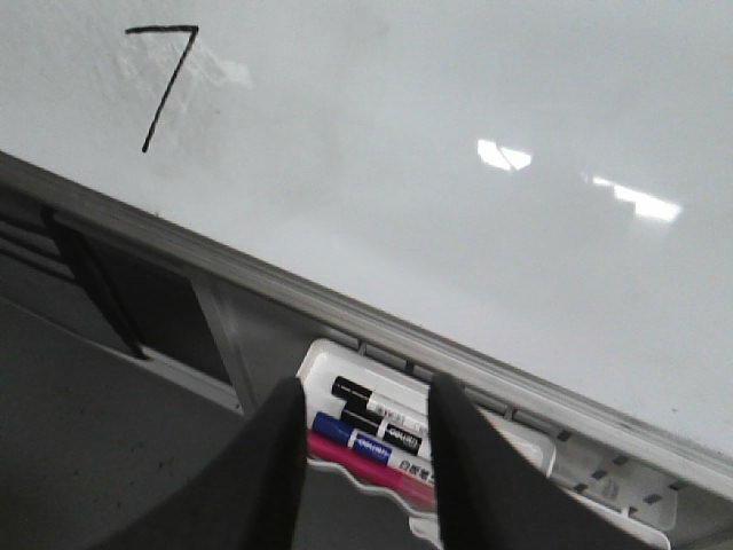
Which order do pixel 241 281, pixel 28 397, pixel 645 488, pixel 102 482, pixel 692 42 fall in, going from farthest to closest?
pixel 28 397 → pixel 102 482 → pixel 645 488 → pixel 241 281 → pixel 692 42

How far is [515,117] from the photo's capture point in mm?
255

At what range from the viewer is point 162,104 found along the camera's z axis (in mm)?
313

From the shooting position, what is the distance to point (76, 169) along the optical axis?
0.340 meters

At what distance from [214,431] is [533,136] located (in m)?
0.992

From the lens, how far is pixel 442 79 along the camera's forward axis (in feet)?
0.857

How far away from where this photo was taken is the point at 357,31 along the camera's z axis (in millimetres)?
268

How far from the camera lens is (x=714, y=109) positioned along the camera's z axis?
0.230 meters

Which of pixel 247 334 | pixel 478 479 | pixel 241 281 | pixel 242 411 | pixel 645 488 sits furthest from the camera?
pixel 242 411

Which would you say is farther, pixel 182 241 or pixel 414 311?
pixel 182 241

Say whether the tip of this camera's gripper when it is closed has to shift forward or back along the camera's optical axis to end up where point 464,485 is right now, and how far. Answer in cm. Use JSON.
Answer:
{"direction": "back", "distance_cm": 4.1}

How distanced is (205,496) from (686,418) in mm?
257

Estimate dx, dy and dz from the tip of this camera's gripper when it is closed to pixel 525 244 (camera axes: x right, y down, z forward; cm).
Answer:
(7.3, -4.1, 15.0)

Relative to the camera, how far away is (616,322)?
10.36 inches

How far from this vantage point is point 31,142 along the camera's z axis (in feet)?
1.132

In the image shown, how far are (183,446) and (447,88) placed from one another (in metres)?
0.997

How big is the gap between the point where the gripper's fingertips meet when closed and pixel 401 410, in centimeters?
32.2

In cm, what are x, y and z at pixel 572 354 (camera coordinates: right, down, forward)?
(9.8, 4.4, 27.4)

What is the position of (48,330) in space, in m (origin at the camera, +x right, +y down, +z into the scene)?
(-0.679, 0.142, 1.191)

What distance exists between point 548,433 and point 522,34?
0.287 metres

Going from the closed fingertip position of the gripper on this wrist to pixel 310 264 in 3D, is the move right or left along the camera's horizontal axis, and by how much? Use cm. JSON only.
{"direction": "left", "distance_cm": 3.4}

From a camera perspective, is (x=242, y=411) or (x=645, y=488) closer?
(x=645, y=488)

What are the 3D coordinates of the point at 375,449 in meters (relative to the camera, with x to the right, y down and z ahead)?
(0.003, 0.137, 0.413)

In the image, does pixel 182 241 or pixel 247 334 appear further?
pixel 247 334

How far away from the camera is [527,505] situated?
67 millimetres

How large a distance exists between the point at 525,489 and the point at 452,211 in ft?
0.697

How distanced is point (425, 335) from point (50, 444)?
3.421 ft
